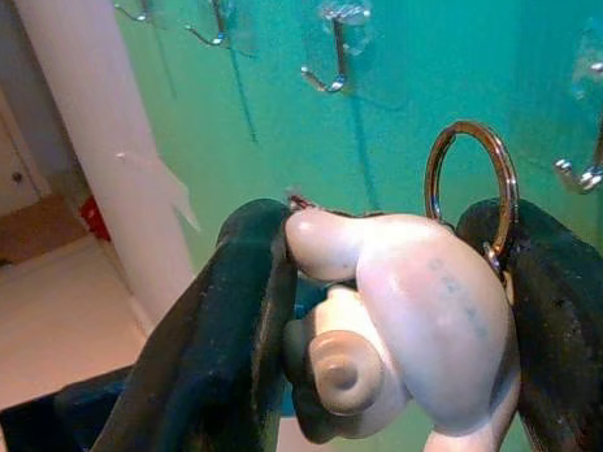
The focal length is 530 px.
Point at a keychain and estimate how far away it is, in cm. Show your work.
Position in the image: (423, 331)
Edge pixels: (309, 313), (511, 313)
Span in the image = 511 - 309 = 202 px
Real span ≈ 3.0 cm
Depth = focal length * real span / span in the image = 530 * 3.0 / 202 = 7.9 cm
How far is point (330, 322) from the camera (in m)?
0.080
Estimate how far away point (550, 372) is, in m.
0.069
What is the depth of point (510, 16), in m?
0.118
